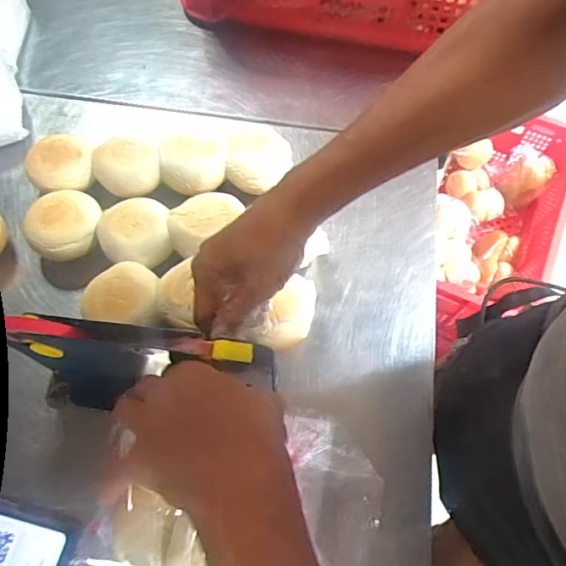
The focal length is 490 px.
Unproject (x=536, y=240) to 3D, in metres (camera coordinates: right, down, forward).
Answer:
(0.551, -0.093, 1.058)

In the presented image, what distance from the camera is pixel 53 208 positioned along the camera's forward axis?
1.636ft

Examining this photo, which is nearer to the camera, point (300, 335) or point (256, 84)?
point (300, 335)

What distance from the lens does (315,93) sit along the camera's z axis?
638 mm

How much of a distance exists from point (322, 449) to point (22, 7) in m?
0.678

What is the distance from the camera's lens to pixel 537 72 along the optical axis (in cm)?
29.3

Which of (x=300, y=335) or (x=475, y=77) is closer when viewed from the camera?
(x=475, y=77)

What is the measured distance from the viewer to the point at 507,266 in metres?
1.050

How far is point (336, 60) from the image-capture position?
0.664 m

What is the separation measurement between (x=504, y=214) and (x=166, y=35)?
0.854 m

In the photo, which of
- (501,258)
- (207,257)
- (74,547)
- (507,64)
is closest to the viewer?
(507,64)

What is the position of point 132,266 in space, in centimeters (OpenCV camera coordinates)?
(-14.7, -1.6, 47.7)

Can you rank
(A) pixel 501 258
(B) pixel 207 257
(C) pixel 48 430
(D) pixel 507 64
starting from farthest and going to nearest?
(A) pixel 501 258 → (C) pixel 48 430 → (B) pixel 207 257 → (D) pixel 507 64

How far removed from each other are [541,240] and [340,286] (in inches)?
28.82

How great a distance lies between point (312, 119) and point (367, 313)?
26.7 centimetres

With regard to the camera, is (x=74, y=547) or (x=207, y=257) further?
(x=74, y=547)

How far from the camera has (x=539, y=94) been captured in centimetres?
30.0

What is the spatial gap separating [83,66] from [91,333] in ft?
1.443

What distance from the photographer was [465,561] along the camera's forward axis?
0.559 m

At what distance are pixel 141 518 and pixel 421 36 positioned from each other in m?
0.631

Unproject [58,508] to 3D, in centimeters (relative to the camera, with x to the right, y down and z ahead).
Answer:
(-19.6, 19.8, 42.7)

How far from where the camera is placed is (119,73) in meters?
0.635

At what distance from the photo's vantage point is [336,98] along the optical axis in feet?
2.074
